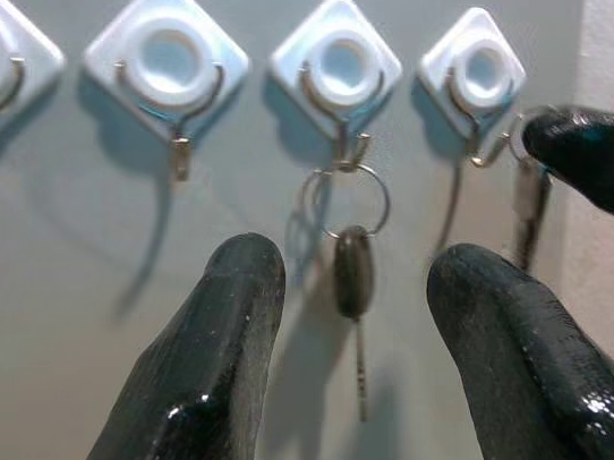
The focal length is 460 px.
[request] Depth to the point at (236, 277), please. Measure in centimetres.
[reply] 8 cm
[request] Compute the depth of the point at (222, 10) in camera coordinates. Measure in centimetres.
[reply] 16 cm
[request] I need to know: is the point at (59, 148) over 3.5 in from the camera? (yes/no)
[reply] Yes
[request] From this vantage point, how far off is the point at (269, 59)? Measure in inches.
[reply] 7 in
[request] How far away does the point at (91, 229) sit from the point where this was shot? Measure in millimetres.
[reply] 158 mm
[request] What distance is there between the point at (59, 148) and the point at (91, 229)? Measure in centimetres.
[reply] 3 cm
